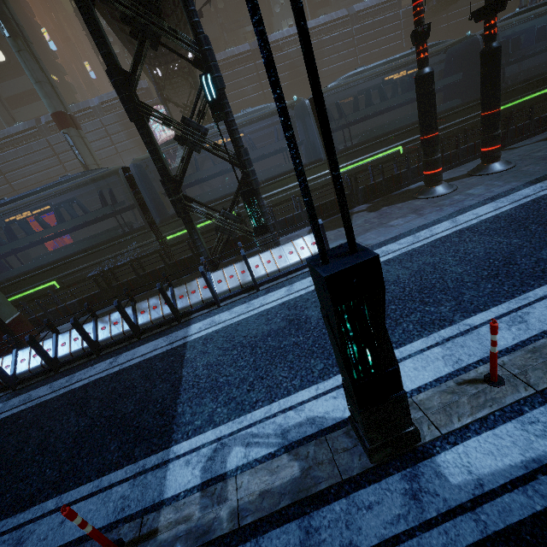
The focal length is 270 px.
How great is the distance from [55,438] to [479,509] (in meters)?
6.76

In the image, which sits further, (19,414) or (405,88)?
(405,88)

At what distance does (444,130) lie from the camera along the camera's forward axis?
1286cm

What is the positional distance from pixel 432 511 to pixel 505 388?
68.6 inches

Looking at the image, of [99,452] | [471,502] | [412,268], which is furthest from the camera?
[412,268]

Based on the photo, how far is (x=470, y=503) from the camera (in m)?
2.58

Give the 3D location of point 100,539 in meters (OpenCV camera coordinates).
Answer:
(-1.94, 2.98, 3.06)

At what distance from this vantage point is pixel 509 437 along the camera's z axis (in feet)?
9.65

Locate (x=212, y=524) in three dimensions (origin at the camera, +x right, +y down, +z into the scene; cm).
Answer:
(-70, 286, 312)

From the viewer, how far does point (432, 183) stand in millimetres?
9938

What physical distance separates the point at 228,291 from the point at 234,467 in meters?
4.89

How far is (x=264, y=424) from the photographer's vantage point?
4047 millimetres

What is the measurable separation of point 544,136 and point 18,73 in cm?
5606

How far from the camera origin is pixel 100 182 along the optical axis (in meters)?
20.9

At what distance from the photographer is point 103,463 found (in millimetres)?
4387

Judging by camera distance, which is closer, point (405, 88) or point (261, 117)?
point (405, 88)

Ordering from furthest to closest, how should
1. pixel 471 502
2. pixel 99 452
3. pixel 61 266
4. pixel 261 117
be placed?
pixel 261 117 > pixel 61 266 > pixel 99 452 > pixel 471 502

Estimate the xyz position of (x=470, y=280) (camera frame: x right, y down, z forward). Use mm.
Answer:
(3821, 141, 5305)

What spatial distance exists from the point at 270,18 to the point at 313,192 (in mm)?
42664

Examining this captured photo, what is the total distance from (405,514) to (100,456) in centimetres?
461

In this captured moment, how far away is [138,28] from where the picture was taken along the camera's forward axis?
7.29 m

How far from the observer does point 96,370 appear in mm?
7027

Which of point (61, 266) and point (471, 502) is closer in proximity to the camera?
point (471, 502)
